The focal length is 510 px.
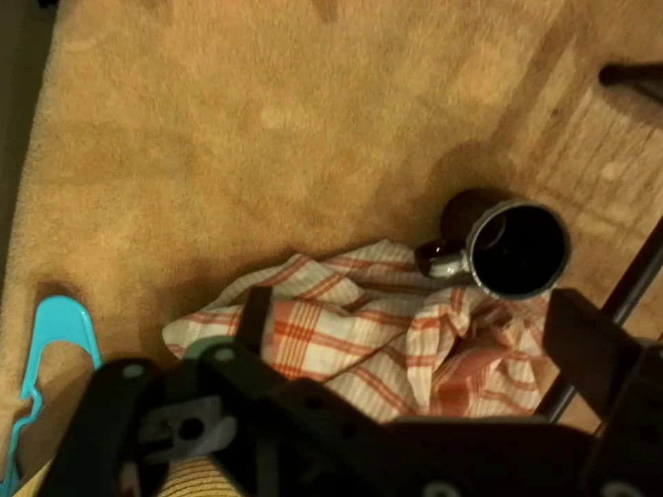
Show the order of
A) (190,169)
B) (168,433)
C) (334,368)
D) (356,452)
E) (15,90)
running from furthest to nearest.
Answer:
(15,90), (190,169), (334,368), (168,433), (356,452)

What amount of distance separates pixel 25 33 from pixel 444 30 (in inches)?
39.92

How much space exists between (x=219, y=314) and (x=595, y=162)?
13.21 inches

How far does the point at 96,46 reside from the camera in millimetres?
371

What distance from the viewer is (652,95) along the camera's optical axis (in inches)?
16.53

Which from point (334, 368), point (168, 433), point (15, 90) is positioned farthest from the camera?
point (15, 90)

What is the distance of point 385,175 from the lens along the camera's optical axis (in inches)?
16.64

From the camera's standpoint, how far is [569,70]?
414 mm

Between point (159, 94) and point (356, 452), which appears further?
point (159, 94)

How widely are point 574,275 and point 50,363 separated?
1.517ft

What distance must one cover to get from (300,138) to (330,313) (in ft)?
0.47

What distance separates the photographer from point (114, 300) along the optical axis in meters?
0.42

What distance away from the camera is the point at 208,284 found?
0.43m

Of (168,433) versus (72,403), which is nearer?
(168,433)

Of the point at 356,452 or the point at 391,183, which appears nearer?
the point at 356,452

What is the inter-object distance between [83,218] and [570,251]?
37.4 cm

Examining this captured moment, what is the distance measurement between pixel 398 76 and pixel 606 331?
314 millimetres

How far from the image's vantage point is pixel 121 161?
396 mm

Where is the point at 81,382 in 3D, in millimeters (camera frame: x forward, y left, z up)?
(422, 213, -114)

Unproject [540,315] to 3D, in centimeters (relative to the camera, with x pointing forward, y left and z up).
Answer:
(42.6, -17.2, -5.5)

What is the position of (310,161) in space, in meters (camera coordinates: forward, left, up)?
(0.413, 0.018, 0.071)

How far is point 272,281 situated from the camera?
0.41 meters

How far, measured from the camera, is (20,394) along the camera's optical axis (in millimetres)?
420
